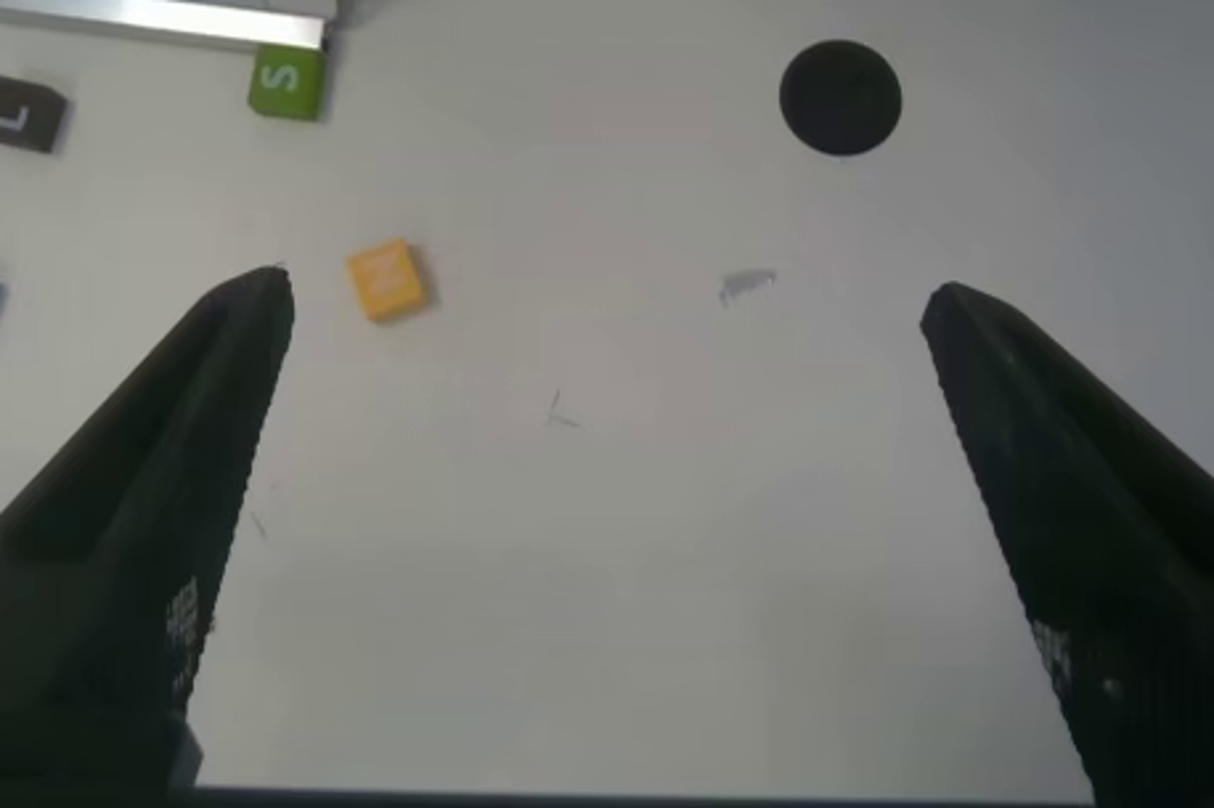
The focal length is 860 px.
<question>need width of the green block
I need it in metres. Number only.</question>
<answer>0.034</answer>
